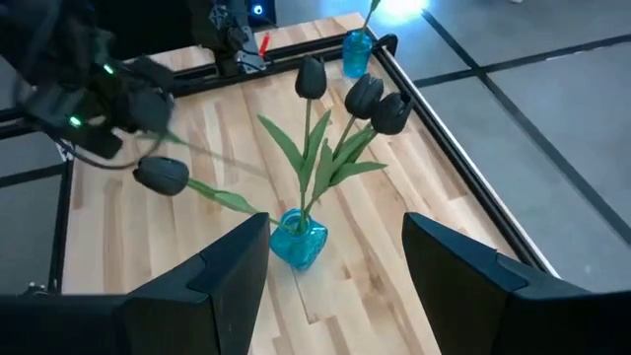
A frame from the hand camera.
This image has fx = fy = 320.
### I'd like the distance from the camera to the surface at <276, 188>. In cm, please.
61.5

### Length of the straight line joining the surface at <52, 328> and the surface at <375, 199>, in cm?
58.3

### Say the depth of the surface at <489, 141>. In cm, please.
173.9

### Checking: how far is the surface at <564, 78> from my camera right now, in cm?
201.0

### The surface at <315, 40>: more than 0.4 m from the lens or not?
Yes.

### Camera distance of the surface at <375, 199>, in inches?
23.5

